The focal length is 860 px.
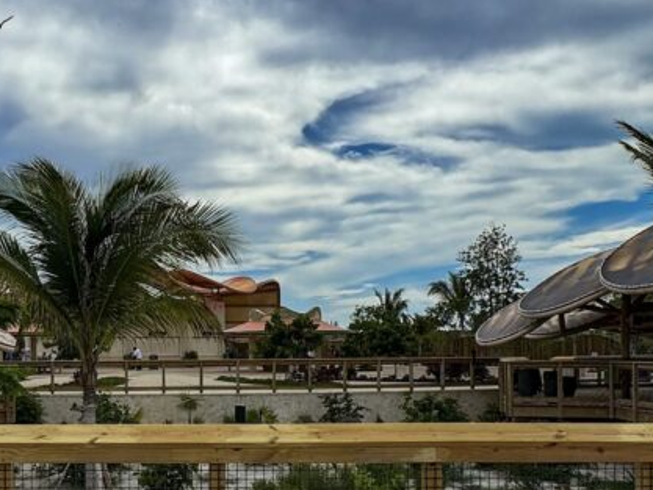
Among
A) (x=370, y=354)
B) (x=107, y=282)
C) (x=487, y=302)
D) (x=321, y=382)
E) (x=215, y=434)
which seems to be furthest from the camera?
(x=487, y=302)

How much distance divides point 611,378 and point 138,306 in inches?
445

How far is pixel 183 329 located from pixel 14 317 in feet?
9.49

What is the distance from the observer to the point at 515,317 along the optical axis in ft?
80.0

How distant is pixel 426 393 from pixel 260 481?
722 inches

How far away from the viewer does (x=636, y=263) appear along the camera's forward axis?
19.3 metres

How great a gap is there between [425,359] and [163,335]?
35.8 feet

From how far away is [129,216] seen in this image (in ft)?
42.8

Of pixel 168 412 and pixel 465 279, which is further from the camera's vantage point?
pixel 465 279

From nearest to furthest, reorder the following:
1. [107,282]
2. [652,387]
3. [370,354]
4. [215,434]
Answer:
[215,434] < [107,282] < [652,387] < [370,354]

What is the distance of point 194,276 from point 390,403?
112 ft

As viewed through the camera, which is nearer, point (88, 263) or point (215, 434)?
point (215, 434)

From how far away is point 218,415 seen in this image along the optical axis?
20612mm

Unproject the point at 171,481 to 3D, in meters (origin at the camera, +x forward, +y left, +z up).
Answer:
(5.31, 0.98, -1.51)

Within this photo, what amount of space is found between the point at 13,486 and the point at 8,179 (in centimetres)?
929

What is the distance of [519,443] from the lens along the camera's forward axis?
13.4 feet

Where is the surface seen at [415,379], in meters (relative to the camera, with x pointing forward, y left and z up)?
(26.86, -2.81, -4.33)

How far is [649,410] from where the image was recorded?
1827 centimetres

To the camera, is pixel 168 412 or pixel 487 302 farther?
pixel 487 302

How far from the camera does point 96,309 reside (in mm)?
13019

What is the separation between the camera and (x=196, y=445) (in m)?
4.05

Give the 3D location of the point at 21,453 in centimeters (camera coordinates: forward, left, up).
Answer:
(408, 149, -102)

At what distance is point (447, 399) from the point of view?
22.0 metres
